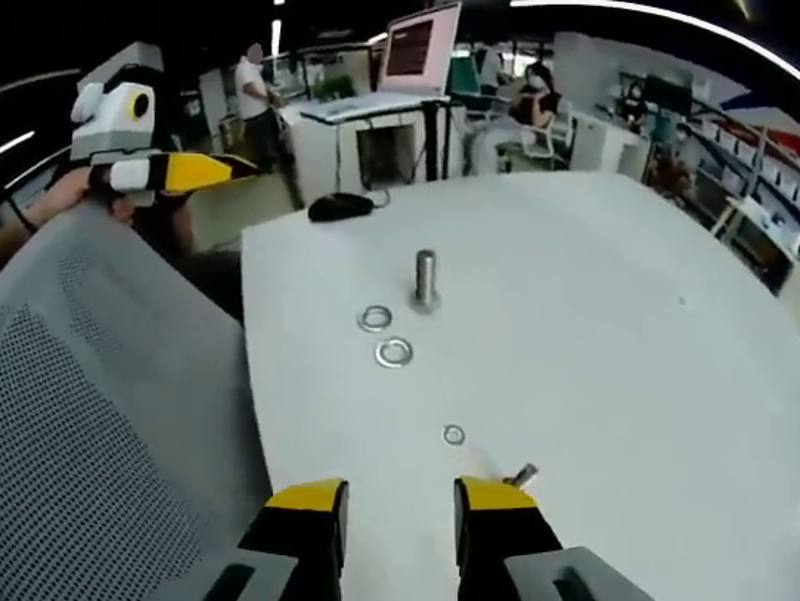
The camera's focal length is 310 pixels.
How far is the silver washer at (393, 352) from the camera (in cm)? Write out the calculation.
Physical span ≈ 3.5 cm
Endpoints: (375, 352), (412, 352)
Apparent span = 412 − 375 = 37 px
Depth = focal length × physical span ÷ apparent span = 310 × 3.5 ÷ 37 = 29.3 cm
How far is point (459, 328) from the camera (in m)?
0.31
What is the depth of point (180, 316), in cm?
24.9
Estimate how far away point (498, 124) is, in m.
1.75
